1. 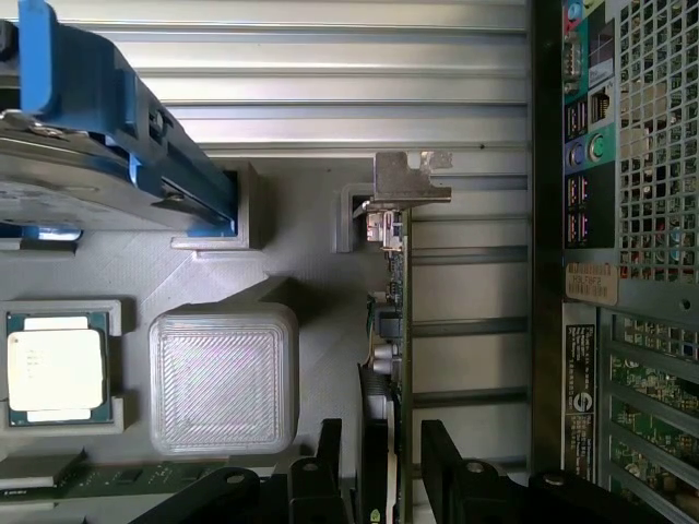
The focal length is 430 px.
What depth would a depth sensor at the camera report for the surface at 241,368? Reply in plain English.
Estimated at 83 mm.
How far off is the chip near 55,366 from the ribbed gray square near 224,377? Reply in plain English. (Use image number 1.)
They're about 166 mm apart.
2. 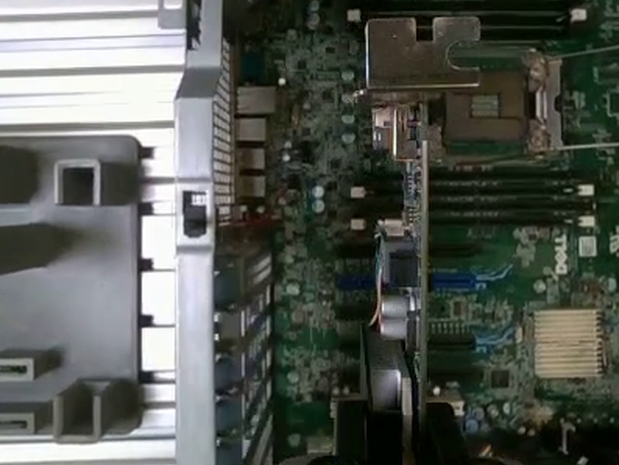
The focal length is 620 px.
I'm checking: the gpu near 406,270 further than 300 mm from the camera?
No
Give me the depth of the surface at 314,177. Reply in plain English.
That's 409 mm.
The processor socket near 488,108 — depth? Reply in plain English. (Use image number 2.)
398 mm from the camera.
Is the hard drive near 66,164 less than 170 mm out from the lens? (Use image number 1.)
Yes
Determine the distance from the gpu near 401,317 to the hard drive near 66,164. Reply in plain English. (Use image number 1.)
110 mm or so.
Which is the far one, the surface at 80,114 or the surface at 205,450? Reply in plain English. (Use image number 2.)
The surface at 80,114 lies farther out.
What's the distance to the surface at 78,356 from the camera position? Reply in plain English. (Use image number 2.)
I'd say 445 mm.
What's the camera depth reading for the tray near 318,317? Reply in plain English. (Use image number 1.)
Somewhere near 227 mm.
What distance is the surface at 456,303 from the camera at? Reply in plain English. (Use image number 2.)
Roughly 408 mm.
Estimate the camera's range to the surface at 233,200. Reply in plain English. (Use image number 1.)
The surface at 233,200 sits about 181 mm away.
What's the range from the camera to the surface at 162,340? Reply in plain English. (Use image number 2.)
It's about 446 mm away.
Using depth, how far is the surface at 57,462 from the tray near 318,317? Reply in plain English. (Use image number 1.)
It comes to 143 mm.
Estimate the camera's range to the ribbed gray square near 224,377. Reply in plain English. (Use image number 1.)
The depth is 82 mm.
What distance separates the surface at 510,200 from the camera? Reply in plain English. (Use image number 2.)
The surface at 510,200 sits about 401 mm away.
